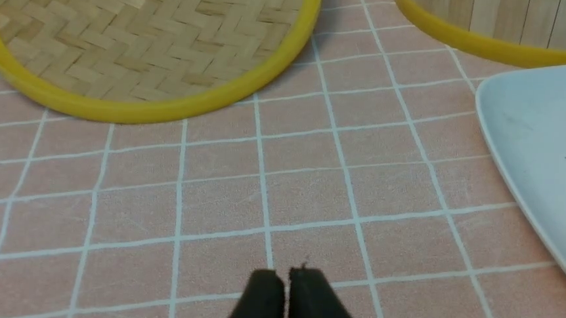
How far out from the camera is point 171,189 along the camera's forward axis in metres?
0.337

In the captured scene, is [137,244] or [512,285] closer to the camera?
[512,285]

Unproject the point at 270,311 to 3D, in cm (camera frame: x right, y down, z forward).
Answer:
(-0.2, 2.5, 9.6)

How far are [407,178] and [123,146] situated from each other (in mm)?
174

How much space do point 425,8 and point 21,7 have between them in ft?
0.979

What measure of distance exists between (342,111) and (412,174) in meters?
0.071

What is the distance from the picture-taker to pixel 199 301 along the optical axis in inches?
11.00

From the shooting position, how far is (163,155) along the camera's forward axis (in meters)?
0.361

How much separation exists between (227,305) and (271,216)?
0.059 metres

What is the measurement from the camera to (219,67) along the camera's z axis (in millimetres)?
416

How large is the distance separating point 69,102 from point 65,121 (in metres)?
0.014

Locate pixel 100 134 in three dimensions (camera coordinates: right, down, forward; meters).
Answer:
(-0.118, -0.016, 0.380)

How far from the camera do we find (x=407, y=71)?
415 millimetres

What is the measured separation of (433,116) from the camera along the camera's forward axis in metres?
0.376

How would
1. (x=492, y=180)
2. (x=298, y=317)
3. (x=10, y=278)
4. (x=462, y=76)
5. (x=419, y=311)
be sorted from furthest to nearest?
(x=462, y=76) → (x=492, y=180) → (x=10, y=278) → (x=419, y=311) → (x=298, y=317)

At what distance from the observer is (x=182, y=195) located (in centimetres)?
33.4

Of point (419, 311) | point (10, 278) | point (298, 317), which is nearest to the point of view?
point (298, 317)

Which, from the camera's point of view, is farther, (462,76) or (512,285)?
(462,76)

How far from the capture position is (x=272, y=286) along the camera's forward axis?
0.105 meters

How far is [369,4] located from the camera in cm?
49.2

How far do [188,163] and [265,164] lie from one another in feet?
0.153

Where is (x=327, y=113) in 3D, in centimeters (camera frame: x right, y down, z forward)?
(2.9, -2.9, 38.4)
